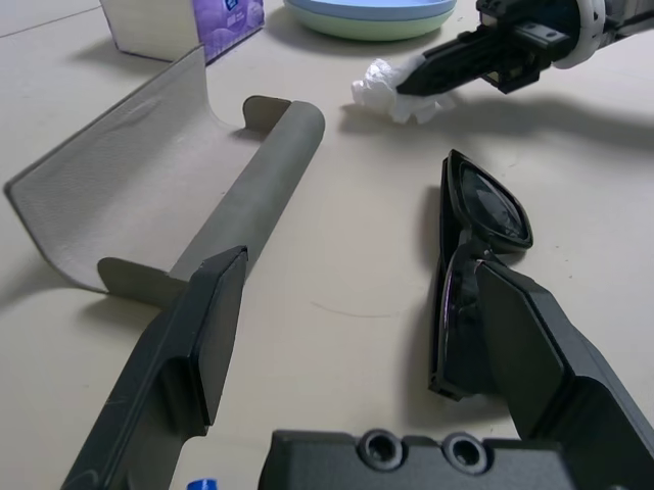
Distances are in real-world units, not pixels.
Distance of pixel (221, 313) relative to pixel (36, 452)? Roughly 10.3 cm.
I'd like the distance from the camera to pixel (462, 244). Roughly 19.2 cm.
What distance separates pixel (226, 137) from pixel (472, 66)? Roughly 18.3 cm.
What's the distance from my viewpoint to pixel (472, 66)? Roughly 28.9 cm.
